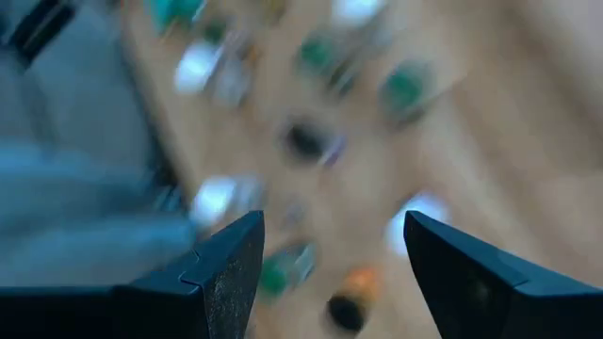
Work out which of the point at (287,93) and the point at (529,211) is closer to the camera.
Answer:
the point at (529,211)
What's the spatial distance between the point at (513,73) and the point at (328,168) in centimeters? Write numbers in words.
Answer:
twenty-five centimetres
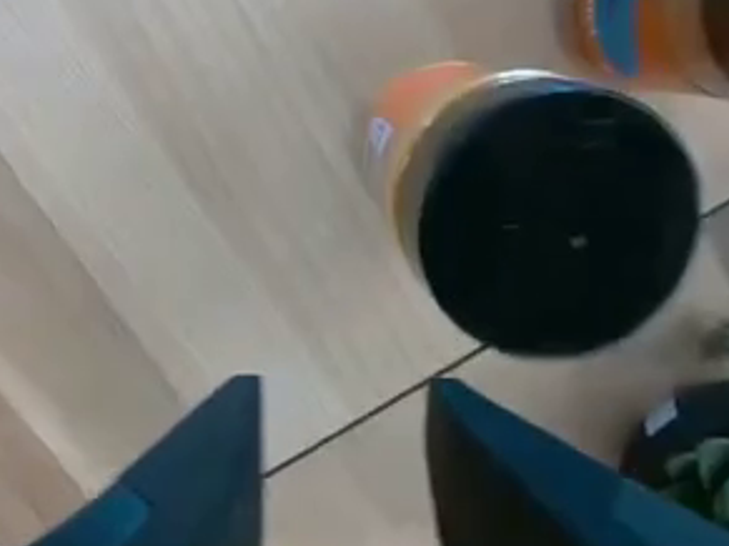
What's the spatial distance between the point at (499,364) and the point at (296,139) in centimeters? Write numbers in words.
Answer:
twelve centimetres
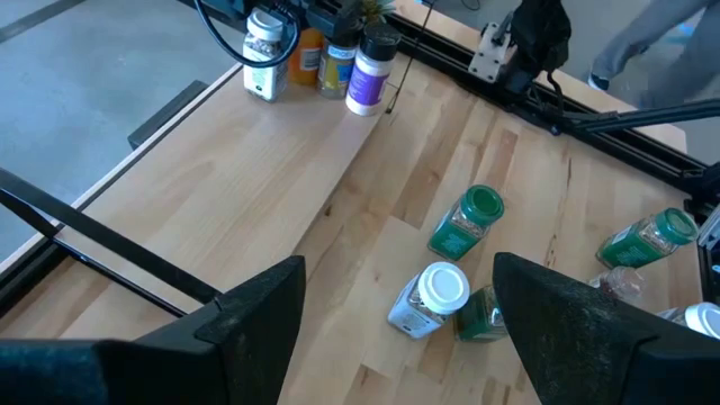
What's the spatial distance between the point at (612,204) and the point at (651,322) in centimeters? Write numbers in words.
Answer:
sixty-three centimetres
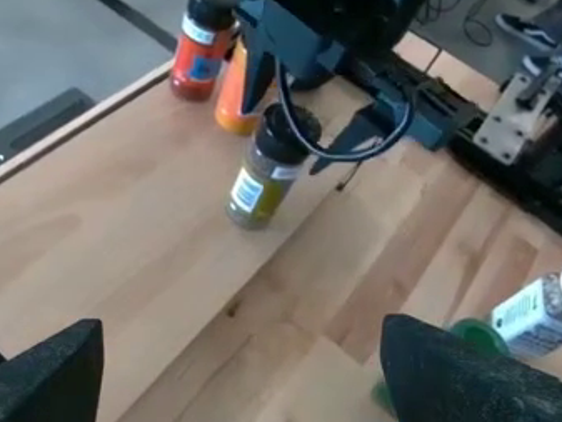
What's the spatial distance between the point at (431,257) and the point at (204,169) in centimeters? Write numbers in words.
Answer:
twenty-five centimetres
